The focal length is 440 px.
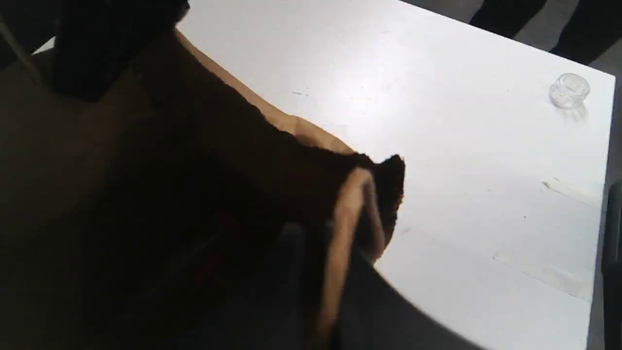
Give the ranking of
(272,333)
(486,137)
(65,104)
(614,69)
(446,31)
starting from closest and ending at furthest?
(272,333) < (65,104) < (486,137) < (446,31) < (614,69)

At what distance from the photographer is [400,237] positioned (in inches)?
17.94

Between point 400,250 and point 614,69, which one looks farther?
point 614,69

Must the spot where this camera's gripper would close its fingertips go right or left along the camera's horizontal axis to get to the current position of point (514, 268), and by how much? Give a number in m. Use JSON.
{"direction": "right", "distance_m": 0.209}

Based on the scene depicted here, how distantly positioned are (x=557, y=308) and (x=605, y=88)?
13.24 inches

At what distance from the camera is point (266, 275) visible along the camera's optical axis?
8.7 cm

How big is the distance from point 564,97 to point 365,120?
0.852ft

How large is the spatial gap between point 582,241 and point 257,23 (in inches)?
19.17

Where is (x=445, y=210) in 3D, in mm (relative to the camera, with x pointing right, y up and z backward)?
(151, -66, -477)

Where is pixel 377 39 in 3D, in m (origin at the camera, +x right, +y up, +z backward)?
(0.103, 0.157, -0.628)

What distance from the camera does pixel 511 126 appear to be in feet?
1.81

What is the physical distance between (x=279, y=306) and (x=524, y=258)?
1.472ft

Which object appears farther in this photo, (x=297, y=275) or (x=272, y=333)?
(x=297, y=275)

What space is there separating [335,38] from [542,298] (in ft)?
1.34

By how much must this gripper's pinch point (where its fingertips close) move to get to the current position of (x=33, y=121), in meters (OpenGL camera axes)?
(-0.141, 0.044, -0.103)

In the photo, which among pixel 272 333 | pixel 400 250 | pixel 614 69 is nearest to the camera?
pixel 272 333

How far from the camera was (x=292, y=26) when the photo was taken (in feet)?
2.08

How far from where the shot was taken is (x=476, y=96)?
0.58m

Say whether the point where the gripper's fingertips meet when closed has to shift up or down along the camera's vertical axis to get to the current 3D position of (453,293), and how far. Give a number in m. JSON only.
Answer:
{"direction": "down", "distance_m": 0.110}

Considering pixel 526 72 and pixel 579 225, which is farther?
pixel 526 72

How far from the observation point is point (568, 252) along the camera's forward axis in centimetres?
46.0

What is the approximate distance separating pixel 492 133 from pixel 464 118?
3.8 cm

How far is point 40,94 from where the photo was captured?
22.2cm

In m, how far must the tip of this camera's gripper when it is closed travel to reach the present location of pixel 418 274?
0.34

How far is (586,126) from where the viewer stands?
0.56 meters

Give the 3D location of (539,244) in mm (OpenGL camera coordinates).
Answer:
(245, -99, -463)

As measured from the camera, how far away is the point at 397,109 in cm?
55.5
